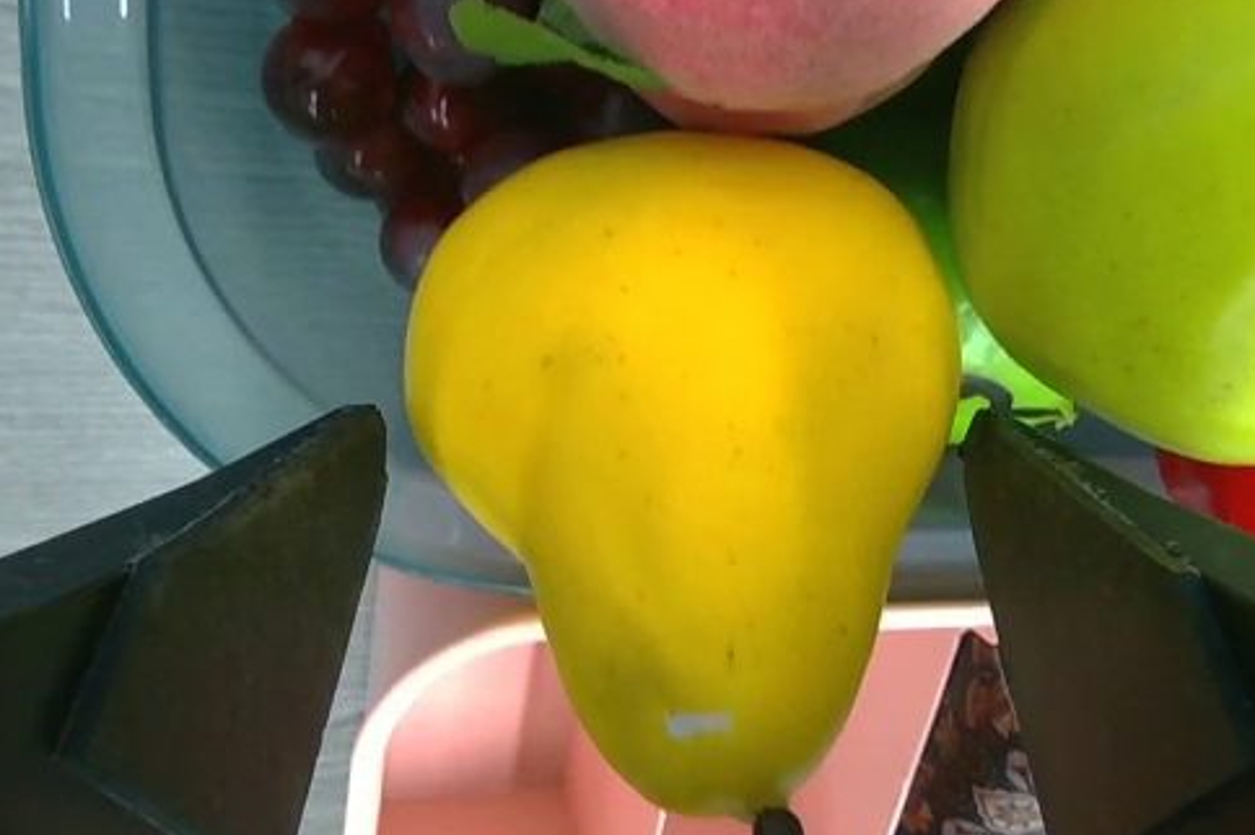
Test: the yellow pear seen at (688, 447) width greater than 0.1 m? no
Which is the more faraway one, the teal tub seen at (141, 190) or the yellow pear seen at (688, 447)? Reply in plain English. Of the teal tub seen at (141, 190) and the yellow pear seen at (688, 447), the more remote from the camera is the teal tub.
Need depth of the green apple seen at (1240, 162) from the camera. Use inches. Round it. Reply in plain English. The green apple seen at (1240, 162) has a depth from the camera of 4 in.
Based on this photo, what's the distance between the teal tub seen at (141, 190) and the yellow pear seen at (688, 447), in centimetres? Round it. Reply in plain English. The distance separating the teal tub seen at (141, 190) and the yellow pear seen at (688, 447) is roughly 8 cm.
